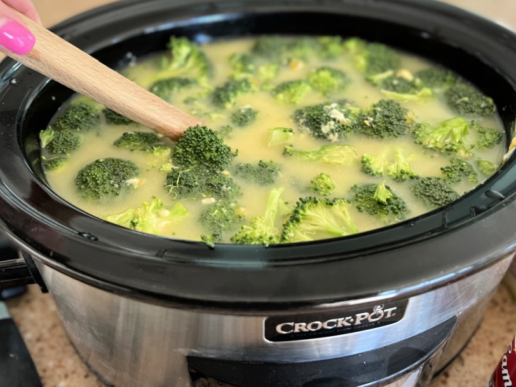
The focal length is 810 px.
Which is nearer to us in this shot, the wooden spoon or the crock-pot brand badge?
The crock-pot brand badge.
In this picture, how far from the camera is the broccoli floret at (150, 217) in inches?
~18.4 inches.
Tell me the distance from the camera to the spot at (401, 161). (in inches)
~20.0 inches.
